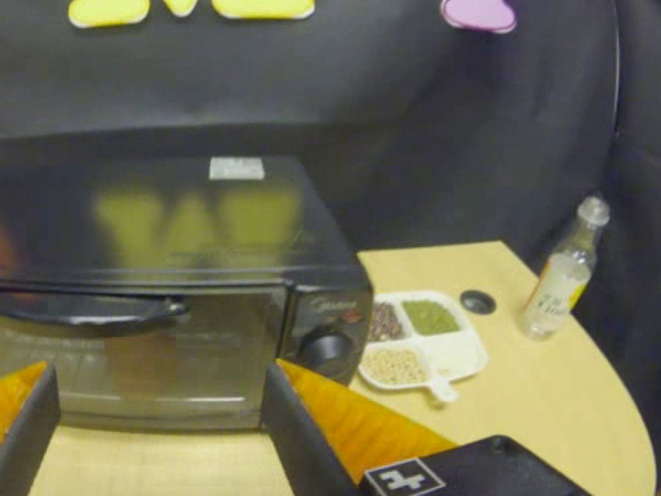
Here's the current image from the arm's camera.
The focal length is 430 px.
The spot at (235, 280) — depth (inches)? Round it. 9 inches
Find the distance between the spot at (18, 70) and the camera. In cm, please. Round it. 44 centimeters
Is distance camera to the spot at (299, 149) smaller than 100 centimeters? Yes
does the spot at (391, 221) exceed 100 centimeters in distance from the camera No
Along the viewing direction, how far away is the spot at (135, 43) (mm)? 496 millimeters
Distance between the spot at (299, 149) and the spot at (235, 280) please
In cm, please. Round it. 45 centimeters
